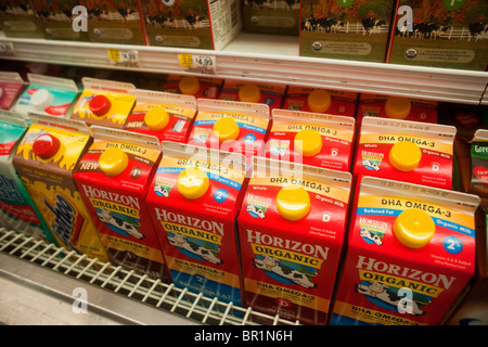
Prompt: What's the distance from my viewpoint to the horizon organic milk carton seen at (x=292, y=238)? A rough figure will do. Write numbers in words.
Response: twenty-one inches

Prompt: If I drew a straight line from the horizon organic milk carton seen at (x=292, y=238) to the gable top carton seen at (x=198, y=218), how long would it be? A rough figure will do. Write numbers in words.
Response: five inches

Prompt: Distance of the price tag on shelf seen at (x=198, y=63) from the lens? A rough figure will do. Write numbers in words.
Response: twenty-four inches

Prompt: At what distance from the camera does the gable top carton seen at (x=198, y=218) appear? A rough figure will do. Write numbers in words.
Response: twenty-two inches

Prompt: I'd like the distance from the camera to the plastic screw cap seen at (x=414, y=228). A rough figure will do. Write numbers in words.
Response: nineteen inches

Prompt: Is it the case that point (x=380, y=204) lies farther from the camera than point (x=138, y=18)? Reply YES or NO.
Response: NO

